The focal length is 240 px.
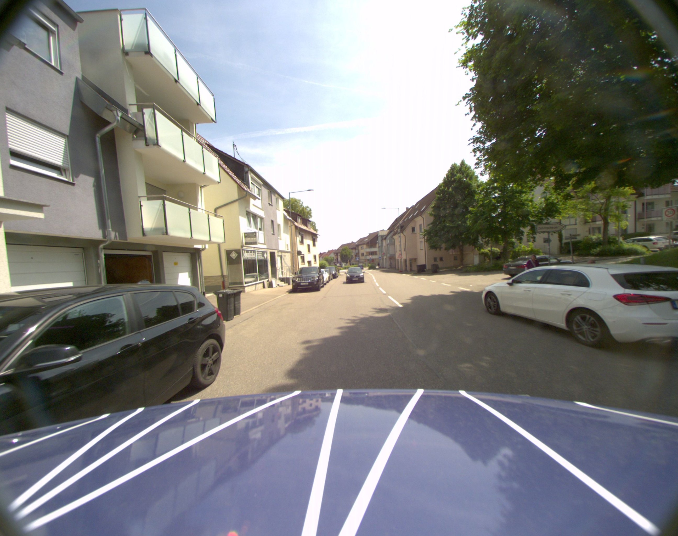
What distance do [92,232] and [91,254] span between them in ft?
2.24

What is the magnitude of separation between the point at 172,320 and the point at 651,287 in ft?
22.9

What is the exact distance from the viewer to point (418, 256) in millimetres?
40581

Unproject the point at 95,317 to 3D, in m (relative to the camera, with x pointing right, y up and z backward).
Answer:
(-2.11, -0.41, -2.06)

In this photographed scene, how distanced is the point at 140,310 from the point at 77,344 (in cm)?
132

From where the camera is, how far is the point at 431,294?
502 inches

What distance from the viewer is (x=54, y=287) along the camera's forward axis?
604cm

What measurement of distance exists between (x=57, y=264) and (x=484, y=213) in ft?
101

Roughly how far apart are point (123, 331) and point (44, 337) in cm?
58

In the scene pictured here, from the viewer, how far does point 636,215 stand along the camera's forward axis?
30528 millimetres

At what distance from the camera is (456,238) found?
1235 inches

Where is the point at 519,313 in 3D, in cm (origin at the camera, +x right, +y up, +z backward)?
(427, -101, -568)

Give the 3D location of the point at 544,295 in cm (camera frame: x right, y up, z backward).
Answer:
(428, -52, -499)

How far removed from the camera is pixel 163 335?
2.75 m

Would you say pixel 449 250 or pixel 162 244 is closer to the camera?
pixel 162 244

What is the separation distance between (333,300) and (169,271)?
7404mm

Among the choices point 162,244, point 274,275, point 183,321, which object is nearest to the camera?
point 183,321

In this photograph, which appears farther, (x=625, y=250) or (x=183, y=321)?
(x=625, y=250)

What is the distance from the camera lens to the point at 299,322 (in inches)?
297

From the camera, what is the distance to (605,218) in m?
25.5

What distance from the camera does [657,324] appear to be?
341cm

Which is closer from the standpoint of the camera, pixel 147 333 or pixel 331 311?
pixel 147 333

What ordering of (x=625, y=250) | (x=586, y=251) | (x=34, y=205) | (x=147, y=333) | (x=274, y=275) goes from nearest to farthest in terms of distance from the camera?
(x=147, y=333) → (x=34, y=205) → (x=274, y=275) → (x=625, y=250) → (x=586, y=251)
